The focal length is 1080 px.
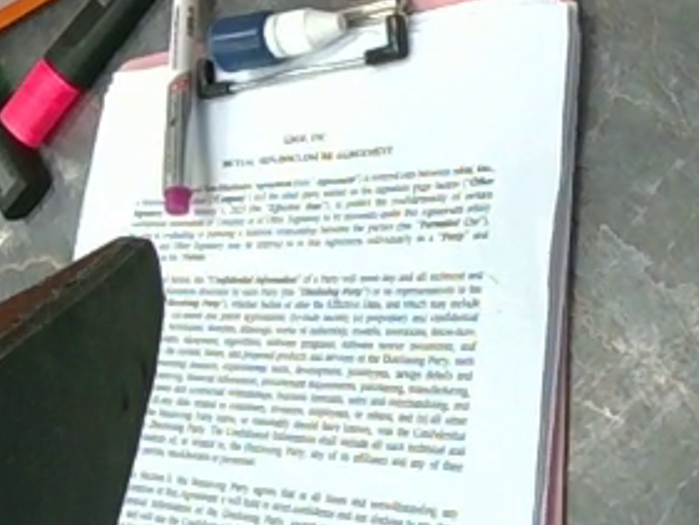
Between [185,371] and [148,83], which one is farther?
[148,83]

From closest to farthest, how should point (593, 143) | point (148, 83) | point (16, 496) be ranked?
1. point (16, 496)
2. point (593, 143)
3. point (148, 83)

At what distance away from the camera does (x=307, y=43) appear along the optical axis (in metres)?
0.38

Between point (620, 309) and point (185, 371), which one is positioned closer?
point (620, 309)

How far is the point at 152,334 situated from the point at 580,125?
0.21m

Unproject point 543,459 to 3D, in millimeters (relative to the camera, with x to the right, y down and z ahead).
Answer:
(55, 54, 304)

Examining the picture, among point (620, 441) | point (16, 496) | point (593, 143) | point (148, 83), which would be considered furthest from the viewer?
point (148, 83)

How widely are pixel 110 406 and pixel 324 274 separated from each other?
23.5 cm

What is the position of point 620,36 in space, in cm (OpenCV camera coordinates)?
(8.5, -7.1, 32.6)

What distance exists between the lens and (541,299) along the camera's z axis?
315mm

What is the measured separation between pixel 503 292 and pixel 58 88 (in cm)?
24.0

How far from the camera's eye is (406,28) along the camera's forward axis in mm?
368

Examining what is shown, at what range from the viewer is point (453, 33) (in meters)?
0.36

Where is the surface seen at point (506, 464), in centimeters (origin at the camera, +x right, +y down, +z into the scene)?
(4.5, 5.6, 30.9)

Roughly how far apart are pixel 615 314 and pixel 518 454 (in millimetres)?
48

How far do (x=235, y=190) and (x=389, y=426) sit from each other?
0.375 feet

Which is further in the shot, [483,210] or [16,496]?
[483,210]

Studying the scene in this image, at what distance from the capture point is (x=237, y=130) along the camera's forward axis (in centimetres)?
41.0

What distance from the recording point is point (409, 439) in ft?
1.09

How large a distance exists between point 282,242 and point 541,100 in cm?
10.7

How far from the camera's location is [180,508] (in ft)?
1.25

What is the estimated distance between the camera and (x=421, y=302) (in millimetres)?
341

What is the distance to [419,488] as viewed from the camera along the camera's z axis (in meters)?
0.33
